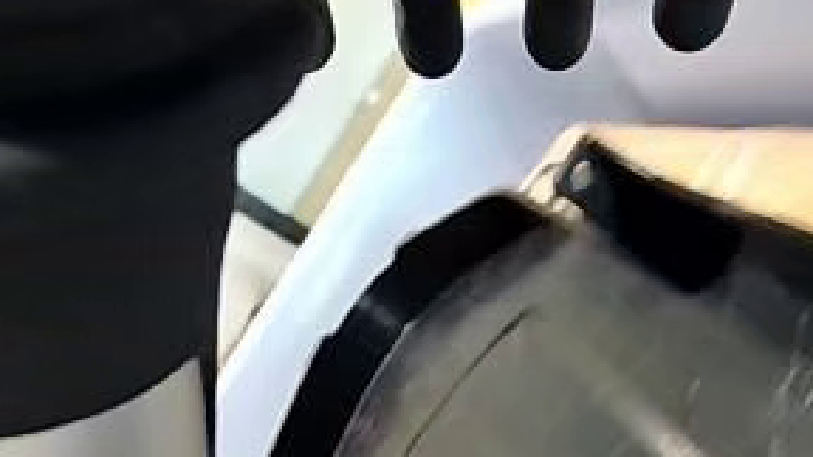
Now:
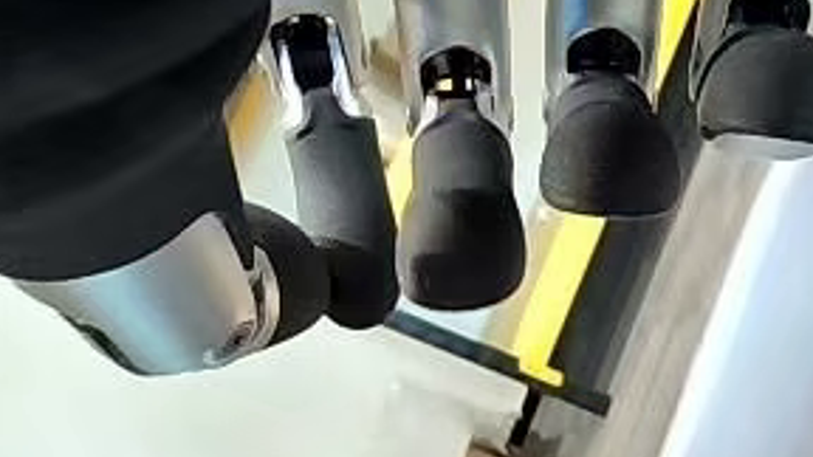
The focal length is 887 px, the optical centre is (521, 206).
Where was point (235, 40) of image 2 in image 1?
on the gripper
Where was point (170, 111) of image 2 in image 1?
on the gripper
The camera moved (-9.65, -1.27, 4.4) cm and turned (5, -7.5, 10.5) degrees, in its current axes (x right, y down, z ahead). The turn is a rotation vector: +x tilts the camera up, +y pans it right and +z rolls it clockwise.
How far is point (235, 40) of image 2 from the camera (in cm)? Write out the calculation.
Match in image 1: it moves with the camera, so can't triangulate
Depth by eye ~ 6.7 cm
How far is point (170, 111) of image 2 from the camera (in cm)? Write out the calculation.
Match in image 1: it moves with the camera, so can't triangulate
Depth by eye ~ 6.7 cm
